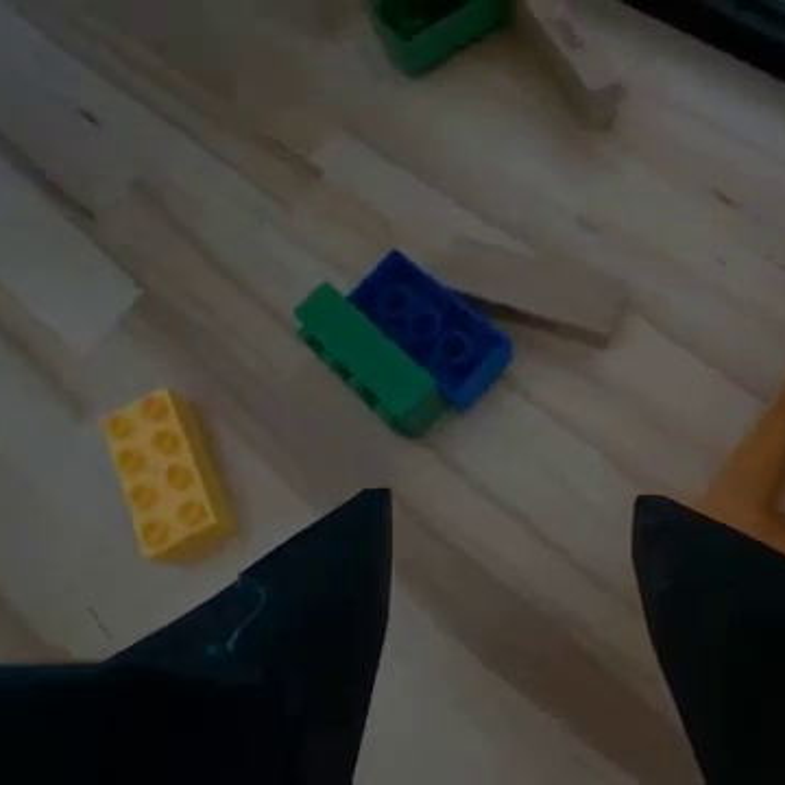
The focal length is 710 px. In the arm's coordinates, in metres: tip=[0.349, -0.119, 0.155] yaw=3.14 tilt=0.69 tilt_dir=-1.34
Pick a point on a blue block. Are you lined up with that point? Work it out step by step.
Blue block: at (415, 308)
Where the gripper would land if lowered straight down: (566, 579)
Gap right in the image ≈ -0.053 m
Gap up in the image ≈ 0.104 m
Image right, in the arm's axes = (cos(yaw), sin(yaw)) = (cos(3.14), sin(3.14)) = (-1.000, 0.002)
Image up, in the arm's axes = (-sin(yaw), cos(yaw)) = (-0.002, -1.000)
Move = gap right * image right + gap up * image up = -0.053 * (-1.000, 0.002) + 0.104 * (-0.002, -1.000) = (0.053, -0.104) m
Target = tip + move = (0.349, -0.119) + (0.053, -0.104) = (0.402, -0.223) m
Distance to move = sqrt(0.053^2 + (-0.104)^2) = 0.117 m
Lined up (within 0.02 m)? 0.117 >= 0.02, so no
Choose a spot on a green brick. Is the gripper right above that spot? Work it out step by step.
Green brick: at (391, 382)
Where the gripper would land if lowered straight down: (566, 579)
Gap right in the image ≈ -0.059 m
Gap up in the image ≈ 0.070 m
Image right, in the arm's axes = (cos(yaw), sin(yaw)) = (cos(3.14), sin(3.14)) = (-1.000, 0.002)
Image up, in the arm's axes = (-sin(yaw), cos(yaw)) = (-0.002, -1.000)
Move = gap right * image right + gap up * image up = -0.059 * (-1.000, 0.002) + 0.070 * (-0.002, -1.000) = (0.059, -0.070) m
Target = tip + move = (0.349, -0.119) + (0.059, -0.070) = (0.408, -0.189) m
Distance to move = sqrt(0.059^2 + (-0.070)^2) = 0.092 m
Lined up (within 0.02 m)? 0.092 >= 0.02, so no
